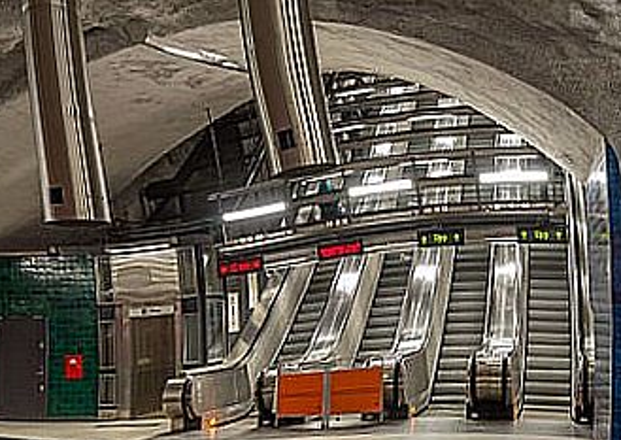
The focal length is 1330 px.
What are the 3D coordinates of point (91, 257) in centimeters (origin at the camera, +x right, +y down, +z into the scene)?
(-317, 55, 1920)

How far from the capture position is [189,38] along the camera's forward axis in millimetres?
11461

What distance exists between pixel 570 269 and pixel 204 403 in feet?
14.7

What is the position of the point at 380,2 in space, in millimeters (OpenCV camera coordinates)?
(491, -1523, 9260)

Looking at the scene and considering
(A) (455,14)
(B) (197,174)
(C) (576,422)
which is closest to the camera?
(A) (455,14)

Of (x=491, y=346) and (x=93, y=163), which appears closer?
(x=93, y=163)

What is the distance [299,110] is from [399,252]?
1387 cm

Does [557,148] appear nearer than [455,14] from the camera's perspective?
No

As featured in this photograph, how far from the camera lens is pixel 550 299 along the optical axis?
19045mm

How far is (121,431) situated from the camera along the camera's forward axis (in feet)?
52.6

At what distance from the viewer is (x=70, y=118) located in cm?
637

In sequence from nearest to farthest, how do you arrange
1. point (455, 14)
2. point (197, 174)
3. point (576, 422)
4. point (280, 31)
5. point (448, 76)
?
point (280, 31) < point (455, 14) < point (448, 76) < point (576, 422) < point (197, 174)

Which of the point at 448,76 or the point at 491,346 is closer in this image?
the point at 448,76

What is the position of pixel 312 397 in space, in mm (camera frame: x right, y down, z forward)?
(16, 1928, 14677)

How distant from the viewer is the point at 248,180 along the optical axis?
72.1 feet

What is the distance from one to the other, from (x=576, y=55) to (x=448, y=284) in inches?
397

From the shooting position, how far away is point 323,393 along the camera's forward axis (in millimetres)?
14647

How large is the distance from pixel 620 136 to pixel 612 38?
1.06 metres

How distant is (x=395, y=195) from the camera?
2011 centimetres

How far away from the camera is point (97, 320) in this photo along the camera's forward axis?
1919cm

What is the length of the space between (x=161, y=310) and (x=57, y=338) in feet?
5.06

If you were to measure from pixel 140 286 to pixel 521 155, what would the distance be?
600 cm

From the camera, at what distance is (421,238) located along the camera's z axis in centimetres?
1831
